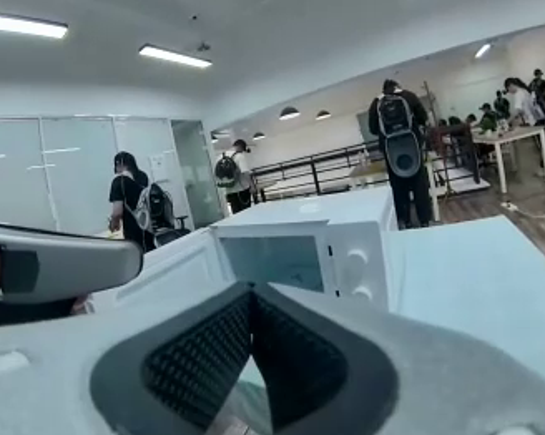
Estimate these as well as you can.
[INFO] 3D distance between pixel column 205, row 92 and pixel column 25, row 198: 3.81 m
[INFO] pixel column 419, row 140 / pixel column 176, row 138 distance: 3.88 m
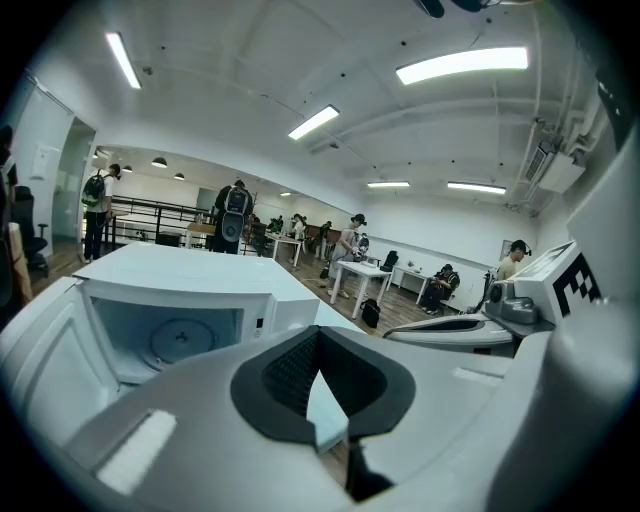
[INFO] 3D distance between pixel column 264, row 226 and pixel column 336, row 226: 2.92 m
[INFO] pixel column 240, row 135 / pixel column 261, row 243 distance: 2.78 m
